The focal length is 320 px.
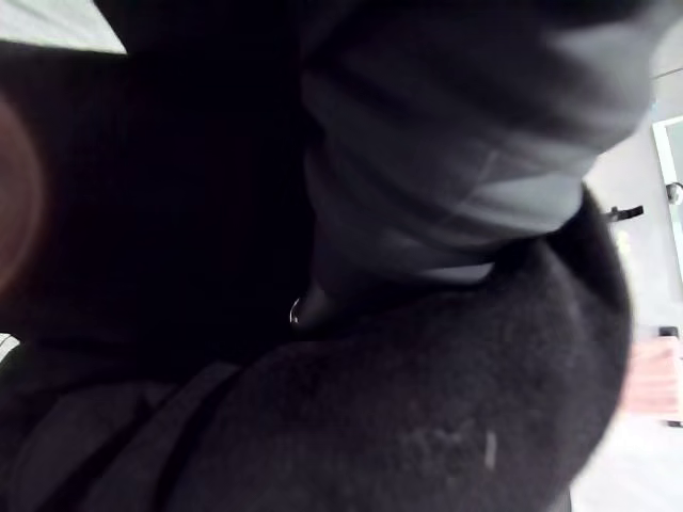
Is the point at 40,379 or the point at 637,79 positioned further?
the point at 40,379

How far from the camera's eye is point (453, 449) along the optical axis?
8.9 cm

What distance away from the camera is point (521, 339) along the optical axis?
0.100 metres

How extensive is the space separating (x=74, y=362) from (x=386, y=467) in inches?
4.60

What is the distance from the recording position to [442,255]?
0.072m

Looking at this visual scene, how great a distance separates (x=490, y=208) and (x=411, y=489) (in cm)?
7.3

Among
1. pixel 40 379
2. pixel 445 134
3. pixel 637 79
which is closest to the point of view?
pixel 445 134

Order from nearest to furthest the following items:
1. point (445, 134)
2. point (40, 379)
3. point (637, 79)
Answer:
point (445, 134)
point (637, 79)
point (40, 379)

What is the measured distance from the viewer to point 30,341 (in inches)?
5.02

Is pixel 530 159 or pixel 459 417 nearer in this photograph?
pixel 530 159

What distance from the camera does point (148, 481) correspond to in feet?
0.245

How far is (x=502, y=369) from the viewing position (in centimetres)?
9.8

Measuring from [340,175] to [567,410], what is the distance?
95 mm

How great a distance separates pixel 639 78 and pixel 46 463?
186 millimetres

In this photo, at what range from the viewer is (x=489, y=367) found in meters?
0.098

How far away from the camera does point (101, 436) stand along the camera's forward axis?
0.094m

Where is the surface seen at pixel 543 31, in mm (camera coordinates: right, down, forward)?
(29, -35, 48)

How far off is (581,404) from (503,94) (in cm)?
9.4

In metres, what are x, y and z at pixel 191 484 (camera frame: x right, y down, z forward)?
(-0.035, 0.048, 0.071)

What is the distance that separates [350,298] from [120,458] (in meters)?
0.069

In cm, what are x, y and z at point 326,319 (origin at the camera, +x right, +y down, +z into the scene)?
(-0.7, 1.5, 9.0)

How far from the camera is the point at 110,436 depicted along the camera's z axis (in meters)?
0.094

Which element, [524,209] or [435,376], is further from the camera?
[435,376]
